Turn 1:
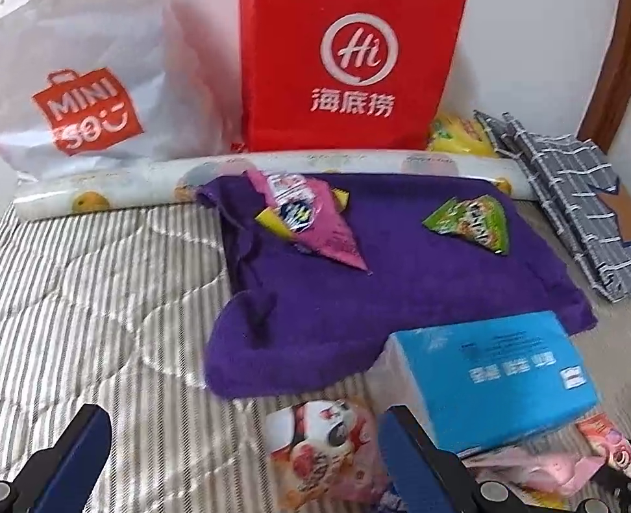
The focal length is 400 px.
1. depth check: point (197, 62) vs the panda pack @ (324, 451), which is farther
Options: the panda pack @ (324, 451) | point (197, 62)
point (197, 62)
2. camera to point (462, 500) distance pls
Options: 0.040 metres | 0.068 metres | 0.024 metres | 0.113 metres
0.068 metres
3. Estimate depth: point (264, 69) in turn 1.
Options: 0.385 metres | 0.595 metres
0.385 metres
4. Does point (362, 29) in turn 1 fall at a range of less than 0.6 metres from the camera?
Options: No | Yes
Yes
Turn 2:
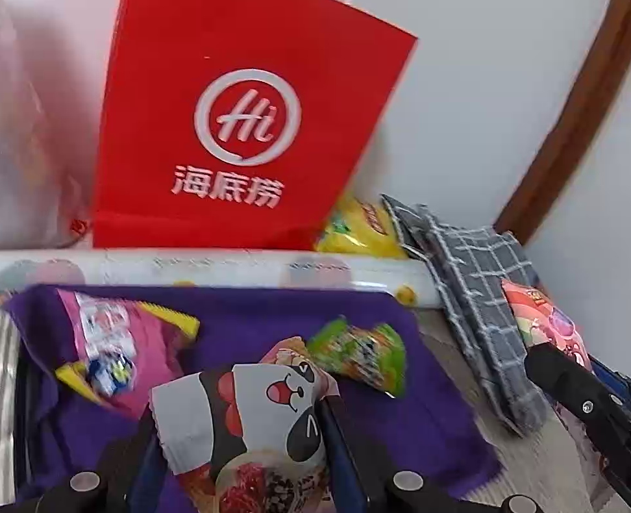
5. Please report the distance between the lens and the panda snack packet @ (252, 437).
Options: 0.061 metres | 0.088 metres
0.088 metres
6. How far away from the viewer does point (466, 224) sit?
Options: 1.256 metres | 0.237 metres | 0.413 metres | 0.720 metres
0.720 metres
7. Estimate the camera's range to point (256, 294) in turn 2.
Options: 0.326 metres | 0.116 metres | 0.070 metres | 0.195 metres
0.326 metres
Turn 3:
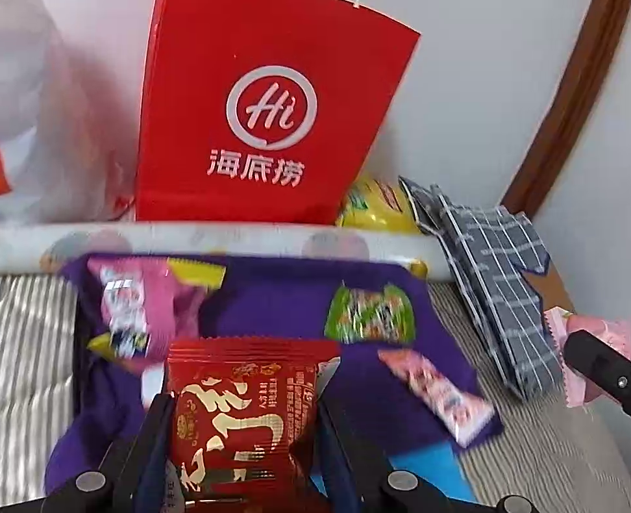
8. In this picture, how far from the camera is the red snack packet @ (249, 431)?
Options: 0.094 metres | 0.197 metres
0.094 metres
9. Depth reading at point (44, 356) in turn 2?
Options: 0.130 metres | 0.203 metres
0.203 metres
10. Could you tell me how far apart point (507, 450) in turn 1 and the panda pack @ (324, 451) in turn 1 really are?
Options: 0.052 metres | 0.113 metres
0.113 metres
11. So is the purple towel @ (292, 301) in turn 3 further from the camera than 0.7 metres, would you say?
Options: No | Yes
No
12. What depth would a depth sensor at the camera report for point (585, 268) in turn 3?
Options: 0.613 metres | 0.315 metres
0.613 metres
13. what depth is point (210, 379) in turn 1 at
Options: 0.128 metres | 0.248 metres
0.248 metres
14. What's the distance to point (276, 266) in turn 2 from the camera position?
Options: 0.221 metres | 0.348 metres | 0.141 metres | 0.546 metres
0.348 metres
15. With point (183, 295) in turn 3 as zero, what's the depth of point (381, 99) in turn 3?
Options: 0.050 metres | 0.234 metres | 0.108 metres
0.108 metres
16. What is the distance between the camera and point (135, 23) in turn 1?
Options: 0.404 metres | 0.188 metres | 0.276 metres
0.276 metres
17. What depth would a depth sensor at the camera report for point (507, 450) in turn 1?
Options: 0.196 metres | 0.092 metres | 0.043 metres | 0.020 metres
0.196 metres
